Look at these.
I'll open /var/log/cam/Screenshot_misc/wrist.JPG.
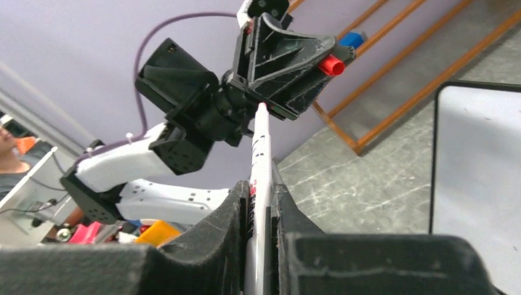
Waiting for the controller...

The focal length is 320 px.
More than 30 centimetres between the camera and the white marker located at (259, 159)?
No
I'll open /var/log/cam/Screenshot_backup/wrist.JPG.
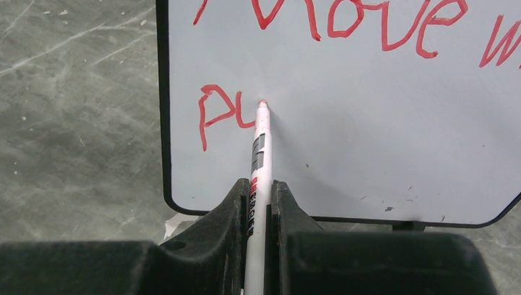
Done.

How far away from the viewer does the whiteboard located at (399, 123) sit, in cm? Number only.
20.9
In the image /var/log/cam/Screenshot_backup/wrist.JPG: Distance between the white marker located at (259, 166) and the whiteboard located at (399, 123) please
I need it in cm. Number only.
11.5
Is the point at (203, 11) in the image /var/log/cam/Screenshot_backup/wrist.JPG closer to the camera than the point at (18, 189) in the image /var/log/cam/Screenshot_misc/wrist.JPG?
Yes
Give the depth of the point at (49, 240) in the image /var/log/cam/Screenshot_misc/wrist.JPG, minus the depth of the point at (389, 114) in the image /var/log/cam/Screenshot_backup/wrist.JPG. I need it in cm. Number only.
67.8
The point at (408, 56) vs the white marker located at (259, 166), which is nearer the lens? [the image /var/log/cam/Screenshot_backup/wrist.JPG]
white marker located at (259, 166)
